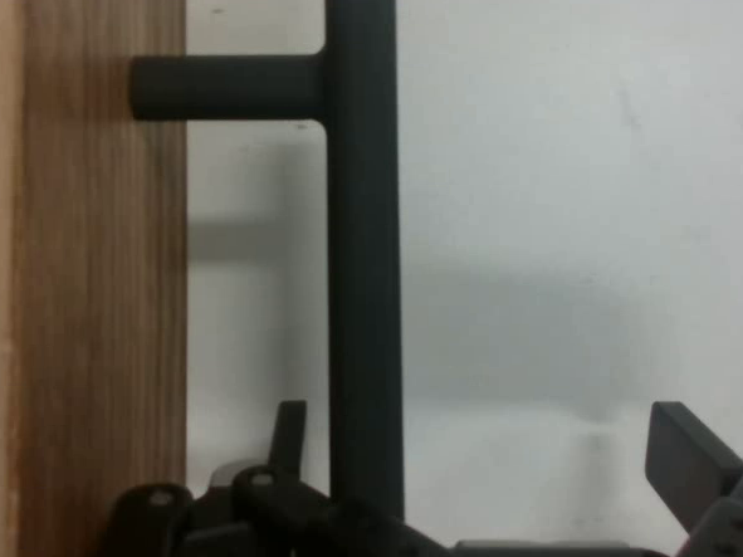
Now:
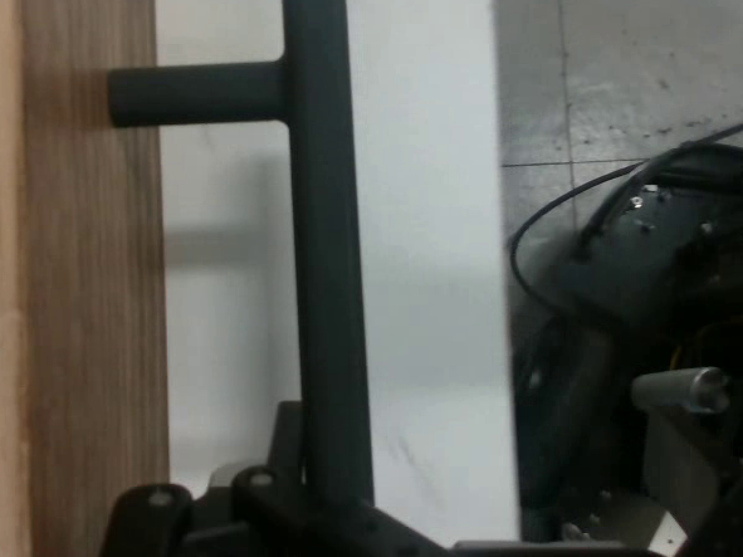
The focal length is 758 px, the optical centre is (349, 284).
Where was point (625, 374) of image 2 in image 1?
out of view
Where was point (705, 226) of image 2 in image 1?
out of view
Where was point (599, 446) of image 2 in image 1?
out of view
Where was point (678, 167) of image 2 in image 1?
out of view
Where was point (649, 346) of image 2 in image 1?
out of view
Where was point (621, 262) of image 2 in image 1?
out of view
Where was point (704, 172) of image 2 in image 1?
out of view
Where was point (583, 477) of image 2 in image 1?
out of view
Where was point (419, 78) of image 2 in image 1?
out of view
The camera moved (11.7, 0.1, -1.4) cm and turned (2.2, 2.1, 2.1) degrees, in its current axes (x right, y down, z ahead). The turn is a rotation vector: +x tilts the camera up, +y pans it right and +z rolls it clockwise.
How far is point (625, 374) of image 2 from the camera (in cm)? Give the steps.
In image 1: out of view, so can't triangulate
Depth by eye ≈ 66.3 cm
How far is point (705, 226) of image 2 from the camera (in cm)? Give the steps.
In image 1: out of view, so can't triangulate
Depth by eye ≈ 67.4 cm
